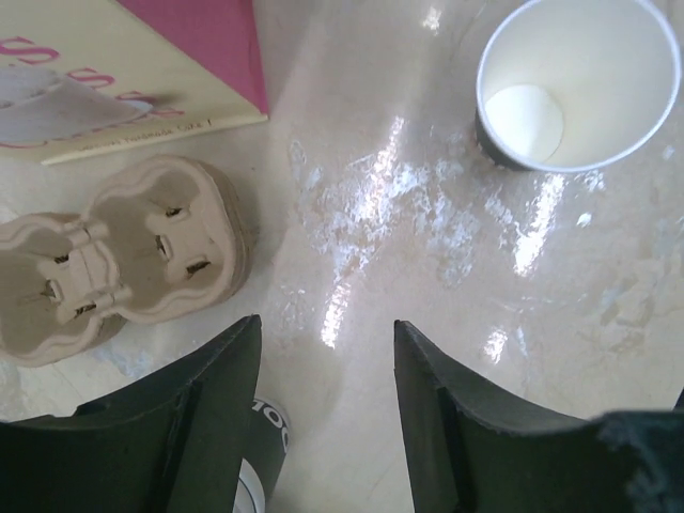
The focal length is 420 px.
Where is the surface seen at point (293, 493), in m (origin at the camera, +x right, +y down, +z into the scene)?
(-0.048, 0.202, 0.358)

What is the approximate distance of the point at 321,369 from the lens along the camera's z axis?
34.3cm

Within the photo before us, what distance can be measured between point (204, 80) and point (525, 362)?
0.968 feet

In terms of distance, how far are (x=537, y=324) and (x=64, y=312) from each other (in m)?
0.378

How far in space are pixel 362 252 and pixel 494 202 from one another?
10.6 cm

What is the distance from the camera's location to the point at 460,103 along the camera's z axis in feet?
1.008

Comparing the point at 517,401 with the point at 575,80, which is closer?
the point at 517,401

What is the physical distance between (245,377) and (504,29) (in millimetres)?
195

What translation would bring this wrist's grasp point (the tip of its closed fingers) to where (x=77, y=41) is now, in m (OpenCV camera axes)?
(-0.106, -0.116, 0.025)

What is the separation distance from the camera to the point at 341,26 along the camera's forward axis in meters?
0.314

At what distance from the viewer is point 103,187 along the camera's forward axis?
0.918 ft

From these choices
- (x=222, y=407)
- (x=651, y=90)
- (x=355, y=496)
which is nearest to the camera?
(x=222, y=407)

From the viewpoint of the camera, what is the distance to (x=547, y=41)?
0.747ft

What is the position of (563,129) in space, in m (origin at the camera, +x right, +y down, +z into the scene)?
(0.155, -0.094, 0.299)

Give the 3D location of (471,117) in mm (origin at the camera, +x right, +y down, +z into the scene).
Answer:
(91, -106, 307)

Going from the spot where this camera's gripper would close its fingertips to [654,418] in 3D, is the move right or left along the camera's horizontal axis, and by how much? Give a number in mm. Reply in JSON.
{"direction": "right", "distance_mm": 33}

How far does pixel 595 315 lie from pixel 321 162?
23.7 cm

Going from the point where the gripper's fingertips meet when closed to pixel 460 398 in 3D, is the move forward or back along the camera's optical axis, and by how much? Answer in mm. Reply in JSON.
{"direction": "back", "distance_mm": 69}

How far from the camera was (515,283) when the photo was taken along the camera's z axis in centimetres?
31.4

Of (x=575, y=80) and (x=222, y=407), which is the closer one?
(x=222, y=407)

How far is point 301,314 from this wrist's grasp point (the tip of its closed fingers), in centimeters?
19.7

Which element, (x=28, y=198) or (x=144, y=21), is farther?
(x=28, y=198)

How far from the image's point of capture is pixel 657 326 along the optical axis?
0.301m

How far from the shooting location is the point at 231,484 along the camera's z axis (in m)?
0.109

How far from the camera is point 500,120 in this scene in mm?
303

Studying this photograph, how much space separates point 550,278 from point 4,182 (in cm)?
47.3

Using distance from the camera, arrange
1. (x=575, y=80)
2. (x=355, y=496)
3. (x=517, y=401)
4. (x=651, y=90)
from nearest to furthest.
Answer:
(x=517, y=401) → (x=651, y=90) → (x=575, y=80) → (x=355, y=496)
